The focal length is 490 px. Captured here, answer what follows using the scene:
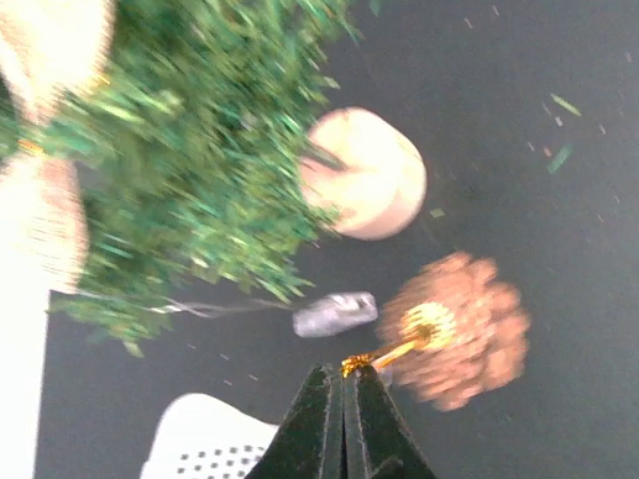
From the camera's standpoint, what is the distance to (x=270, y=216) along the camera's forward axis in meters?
0.190

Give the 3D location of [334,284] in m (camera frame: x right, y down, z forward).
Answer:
(0.013, 0.038, 0.419)

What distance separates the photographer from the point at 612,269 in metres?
0.304

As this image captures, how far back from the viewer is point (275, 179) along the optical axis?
0.663ft

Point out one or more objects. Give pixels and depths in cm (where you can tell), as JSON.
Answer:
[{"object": "tree", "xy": [194, 109], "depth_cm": 17.6}, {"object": "pine cone", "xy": [461, 329]}]

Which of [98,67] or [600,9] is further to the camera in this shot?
[600,9]

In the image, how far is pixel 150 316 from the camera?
24.0 centimetres

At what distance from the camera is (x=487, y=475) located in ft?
1.083

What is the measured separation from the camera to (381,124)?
0.357 m

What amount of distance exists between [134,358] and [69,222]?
0.429 metres

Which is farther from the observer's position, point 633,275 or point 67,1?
point 633,275

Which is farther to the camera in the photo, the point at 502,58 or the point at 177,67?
the point at 502,58

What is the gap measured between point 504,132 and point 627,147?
8.2 centimetres

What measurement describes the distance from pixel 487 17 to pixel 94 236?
33.9 centimetres

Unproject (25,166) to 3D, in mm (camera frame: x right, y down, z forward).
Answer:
(-92, -23, 156)

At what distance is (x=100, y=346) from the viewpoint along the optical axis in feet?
1.918

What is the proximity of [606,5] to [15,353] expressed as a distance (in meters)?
0.718

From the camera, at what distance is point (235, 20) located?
0.197 m
